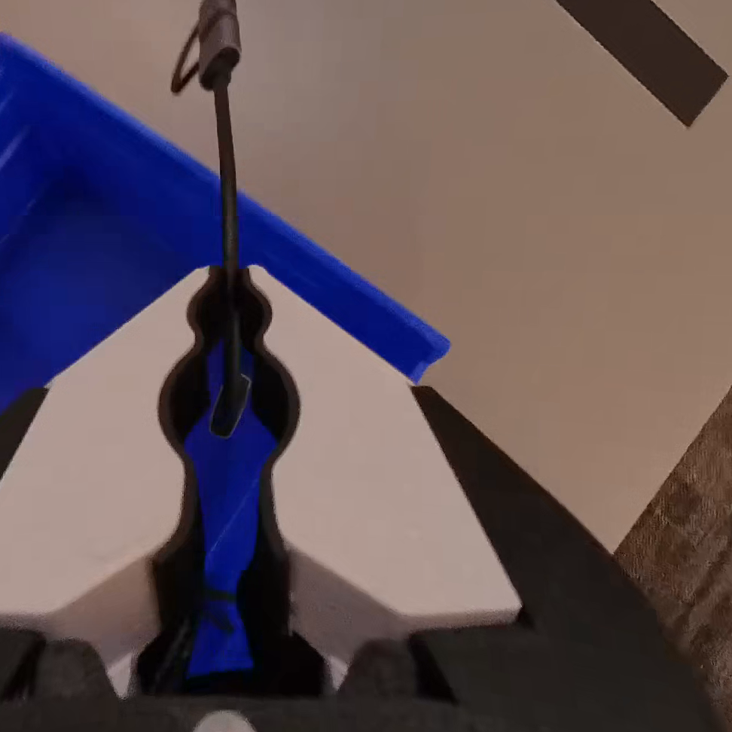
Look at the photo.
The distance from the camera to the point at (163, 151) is 217 mm.
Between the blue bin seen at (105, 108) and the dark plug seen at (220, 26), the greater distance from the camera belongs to the blue bin.
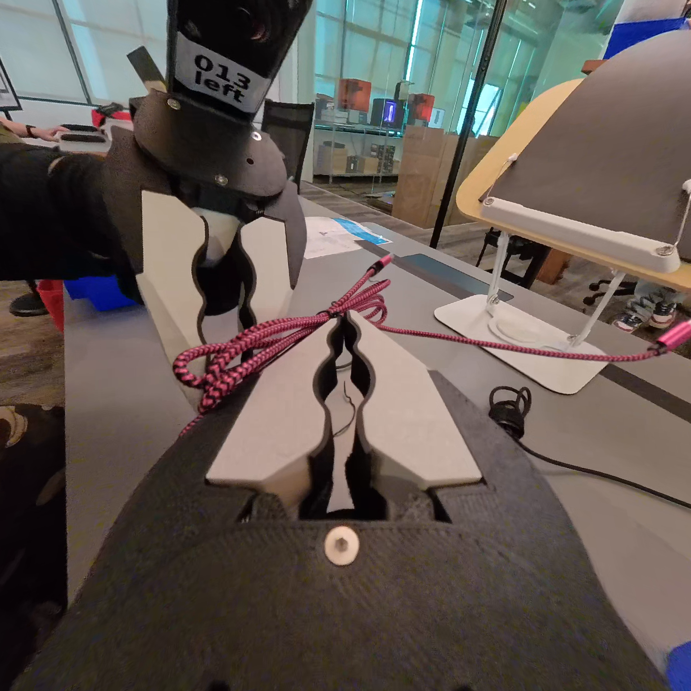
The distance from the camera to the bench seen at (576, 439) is 309 mm.
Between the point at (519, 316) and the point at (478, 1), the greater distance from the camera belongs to the point at (478, 1).
